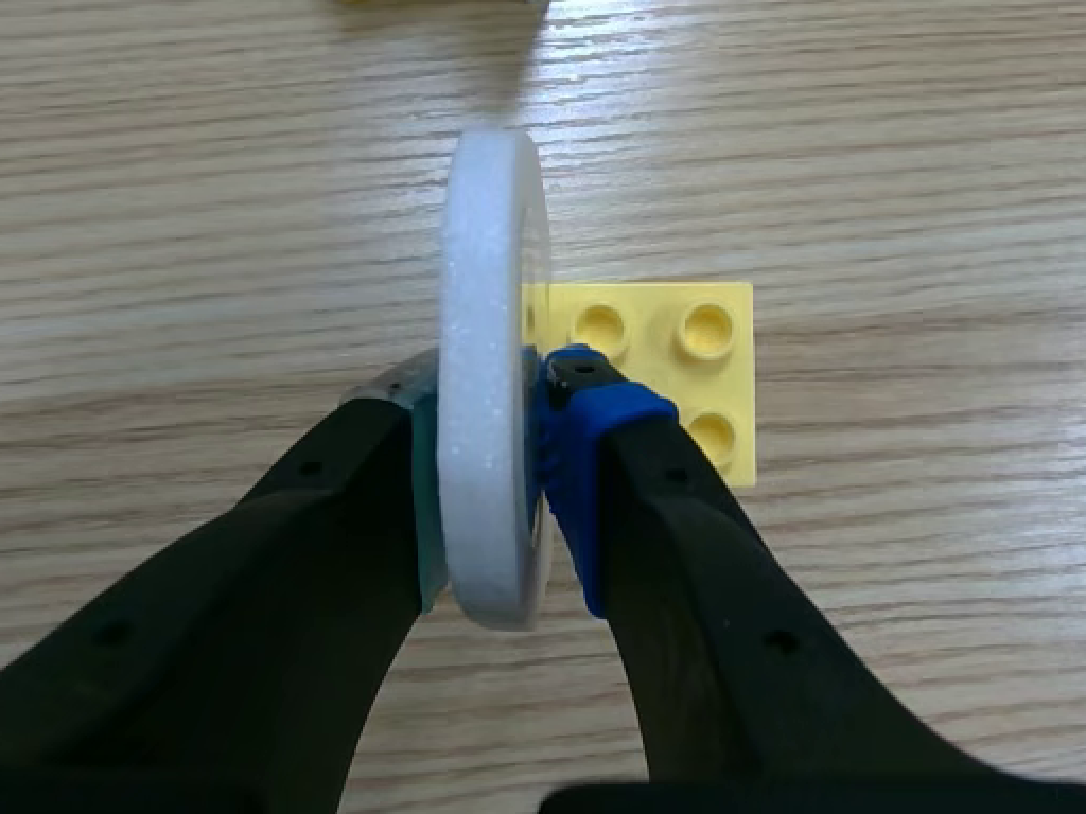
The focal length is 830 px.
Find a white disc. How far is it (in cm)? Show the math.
Location: (495, 234)
Opposite edges: (493, 130), (493, 626)
Span in pixels = 626 − 130 = 496 px
Physical span ≈ 5.4 cm
Depth = focal length × physical span / span in pixels = 830 × 5.4 / 496 = 9.0 cm
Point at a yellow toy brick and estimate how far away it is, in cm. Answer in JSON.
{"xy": [679, 338], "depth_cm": 13.5}
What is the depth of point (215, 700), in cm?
6.1
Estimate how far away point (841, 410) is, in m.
0.163
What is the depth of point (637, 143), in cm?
16.5
